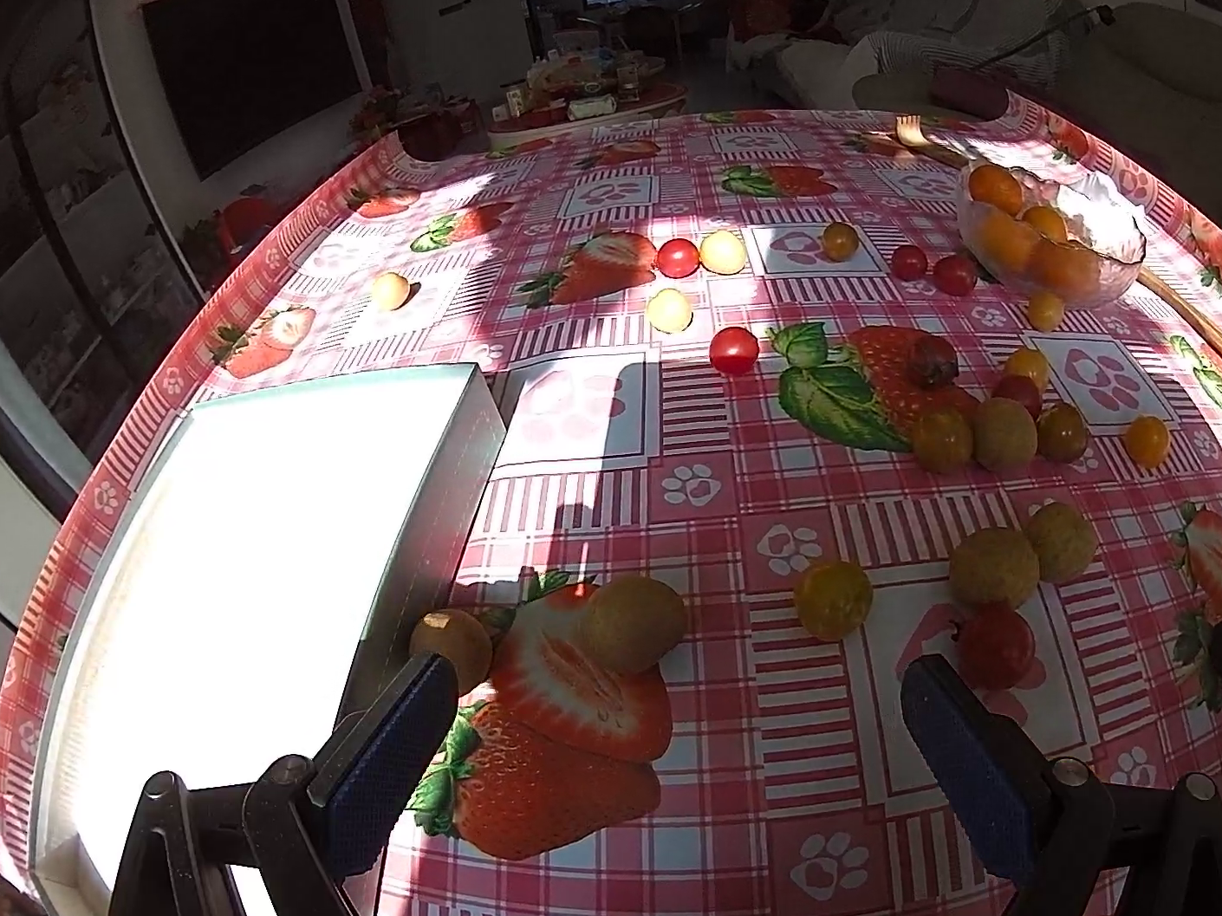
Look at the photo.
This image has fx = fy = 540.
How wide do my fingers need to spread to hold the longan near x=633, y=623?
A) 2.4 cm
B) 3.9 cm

A

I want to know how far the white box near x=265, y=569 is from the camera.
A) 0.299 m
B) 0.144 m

B

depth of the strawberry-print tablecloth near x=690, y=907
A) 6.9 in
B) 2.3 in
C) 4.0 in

C

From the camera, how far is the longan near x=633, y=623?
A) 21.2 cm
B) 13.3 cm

B

